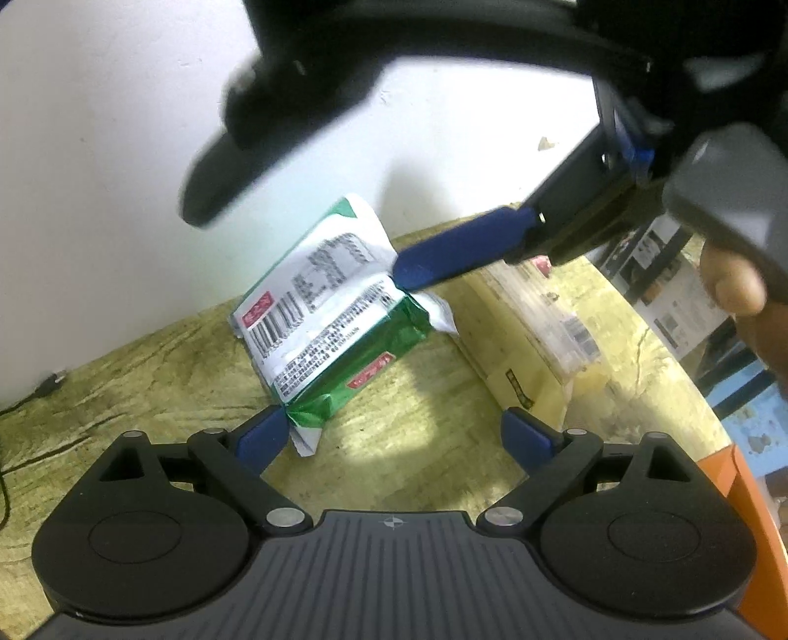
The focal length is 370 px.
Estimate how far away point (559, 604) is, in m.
0.04
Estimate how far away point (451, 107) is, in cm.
18.5
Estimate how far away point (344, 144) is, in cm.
16.9
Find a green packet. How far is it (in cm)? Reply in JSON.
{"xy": [326, 318], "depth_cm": 14.9}
